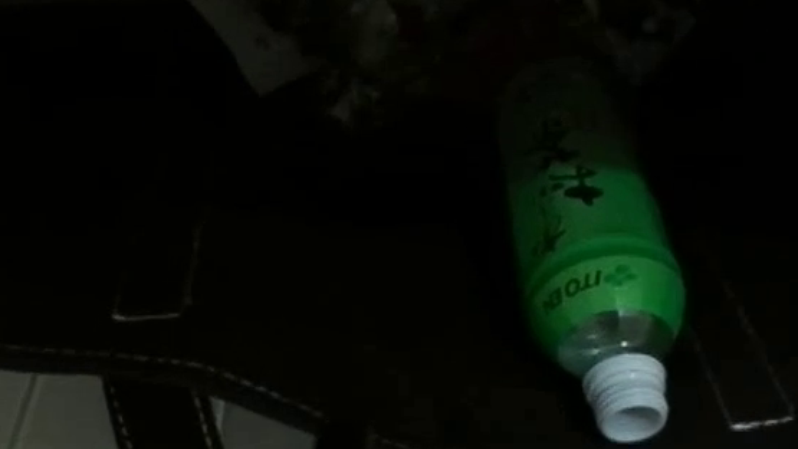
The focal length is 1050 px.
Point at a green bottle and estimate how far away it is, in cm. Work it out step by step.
Position in the image: (600, 272)
Opposite edges: (521, 276), (662, 225)
Apparent span = √((662 − 521)² + (276 − 225)²) = 150 px
Actual span ≈ 6.2 cm
Distance = focal length × actual span / apparent span = 1050 × 6.2 / 150 = 43.4 cm
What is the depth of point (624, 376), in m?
0.394
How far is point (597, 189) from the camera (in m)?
0.444
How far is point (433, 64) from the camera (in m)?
0.527
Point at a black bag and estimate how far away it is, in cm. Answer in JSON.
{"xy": [0, 179], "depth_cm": 37.7}
